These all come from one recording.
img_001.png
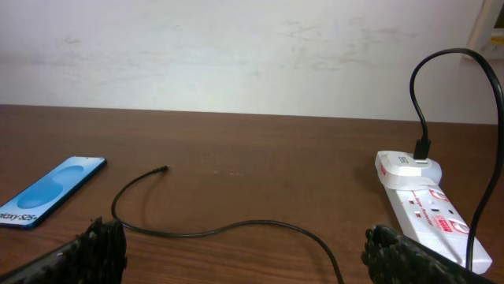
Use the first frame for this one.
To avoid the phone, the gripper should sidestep right.
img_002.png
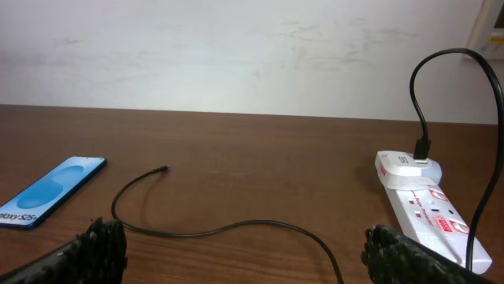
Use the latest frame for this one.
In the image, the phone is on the left.
